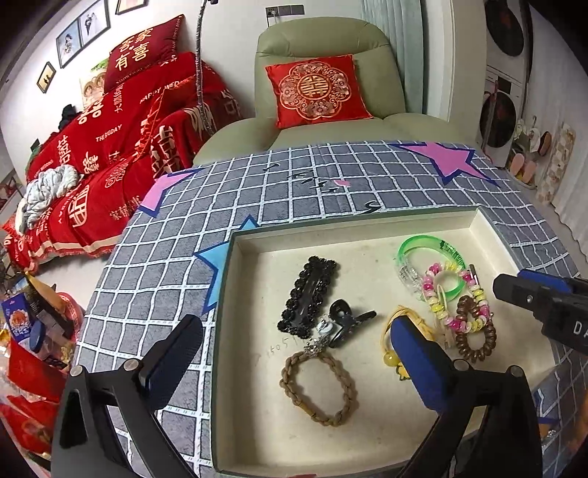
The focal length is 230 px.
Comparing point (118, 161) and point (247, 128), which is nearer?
point (247, 128)

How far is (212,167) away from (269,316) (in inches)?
14.22

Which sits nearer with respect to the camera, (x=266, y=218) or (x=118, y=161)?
(x=266, y=218)

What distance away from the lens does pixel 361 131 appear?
2.388 ft

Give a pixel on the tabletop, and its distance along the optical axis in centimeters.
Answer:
(330, 176), 33.6 centimeters

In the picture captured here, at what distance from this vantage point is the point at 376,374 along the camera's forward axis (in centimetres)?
14.8

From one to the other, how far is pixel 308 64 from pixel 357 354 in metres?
1.124

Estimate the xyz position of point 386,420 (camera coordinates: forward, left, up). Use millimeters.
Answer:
(122, -66, -123)

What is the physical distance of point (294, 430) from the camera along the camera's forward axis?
127 mm

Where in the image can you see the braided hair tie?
(317, 385)

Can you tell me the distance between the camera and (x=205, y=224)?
29.7cm

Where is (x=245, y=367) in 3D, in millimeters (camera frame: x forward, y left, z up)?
(162, 41, -93)

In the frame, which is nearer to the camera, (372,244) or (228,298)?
(228,298)

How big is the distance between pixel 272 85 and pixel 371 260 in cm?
105.6

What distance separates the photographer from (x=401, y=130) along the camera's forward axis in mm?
721

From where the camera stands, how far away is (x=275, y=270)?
22.6 centimetres

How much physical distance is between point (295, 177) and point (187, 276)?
21.5 centimetres

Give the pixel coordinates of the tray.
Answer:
(367, 229)

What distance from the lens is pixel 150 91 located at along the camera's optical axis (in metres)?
0.953

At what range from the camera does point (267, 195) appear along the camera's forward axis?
12.58 inches
